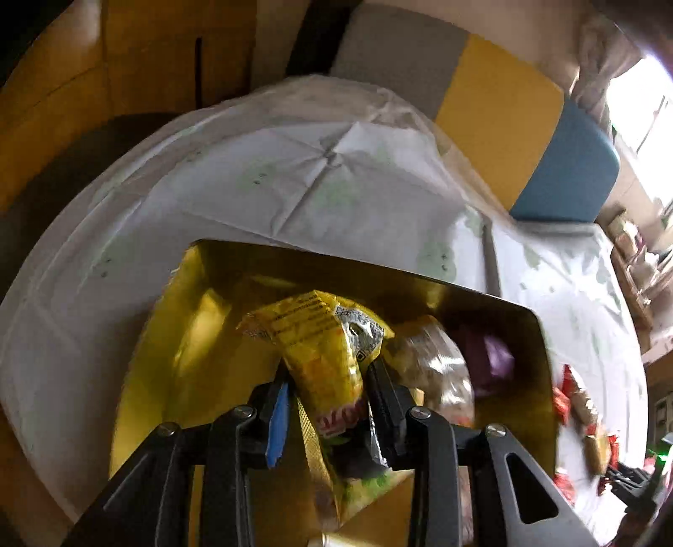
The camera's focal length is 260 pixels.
<question>How far off is point (358,183) from whoever took this picture?</question>
<answer>11.0 inches</answer>
<question>How far off is point (495,269) from whoever took this picture?</question>
<answer>10.1 inches</answer>
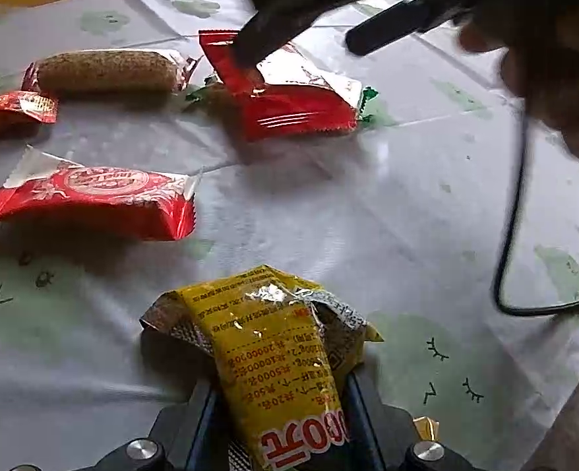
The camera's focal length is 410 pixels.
<question>How far off is point (273,353) from whoever took this picture?</question>
<answer>3.8 inches</answer>
<question>How far off is point (270,442) from whoever took this picture?</question>
<answer>3.4 inches</answer>
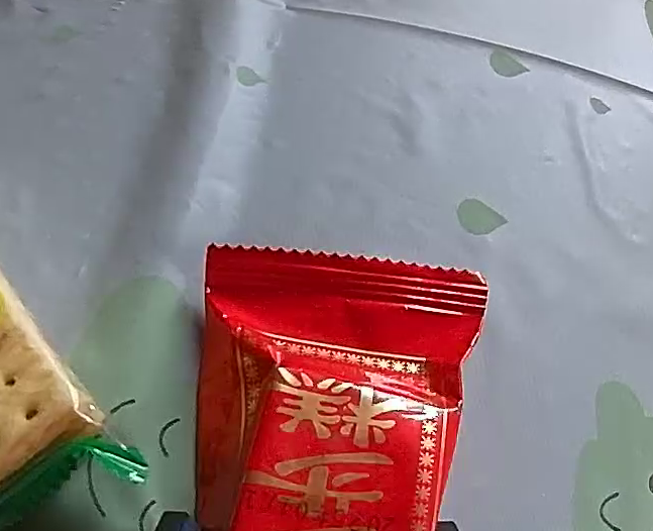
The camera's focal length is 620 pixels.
<question>How far off is point (571,218) from whoever took this picture?</question>
<answer>6.7 inches</answer>
<question>How far off is point (56,144) from whoever took this picture?</question>
<answer>6.0 inches</answer>
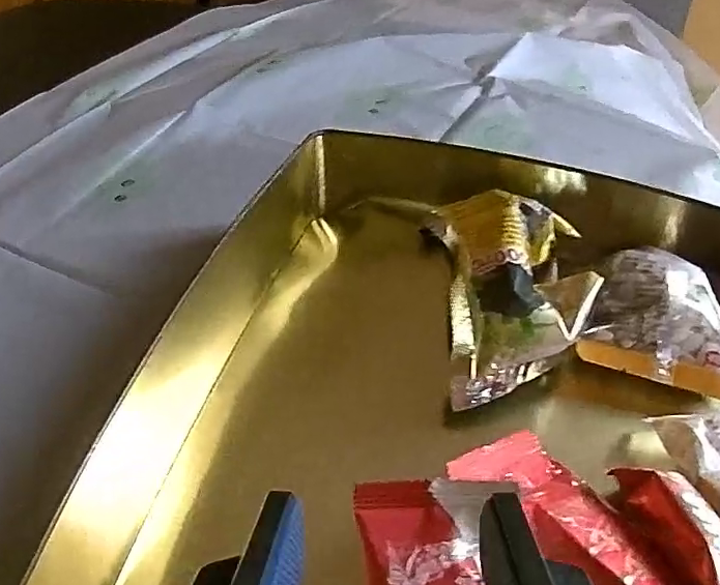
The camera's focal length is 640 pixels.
<question>How far off is point (664,459) from whoever took this picture?</question>
<answer>8.9 inches</answer>
<question>How far off is point (242,347) from whoever took this picture?</question>
<answer>10.4 inches</answer>
